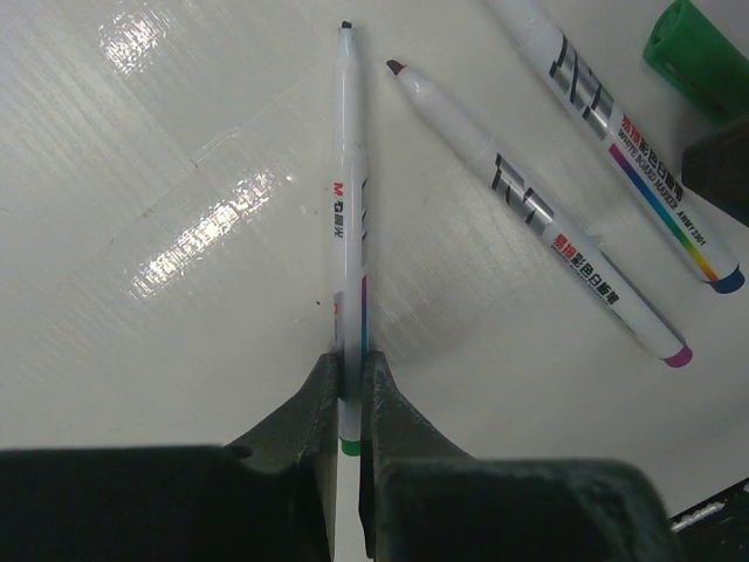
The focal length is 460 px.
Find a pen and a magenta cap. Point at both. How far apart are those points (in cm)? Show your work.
Pen: pixel (482, 152), depth ≈ 12.5 cm
Magenta cap: pixel (682, 357), depth ≈ 15.0 cm
Difference across the image ≈ 9.4 cm
Depth difference = 15.0 − 12.5 = 2.5 cm
Total distance = √(difference across the image² + depth difference²) = √(9.4² + 2.5²) = 9.7 cm
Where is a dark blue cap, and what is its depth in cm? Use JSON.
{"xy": [729, 283], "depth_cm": 14.0}
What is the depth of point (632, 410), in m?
0.163
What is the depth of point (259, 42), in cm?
11.5
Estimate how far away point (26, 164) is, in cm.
12.3
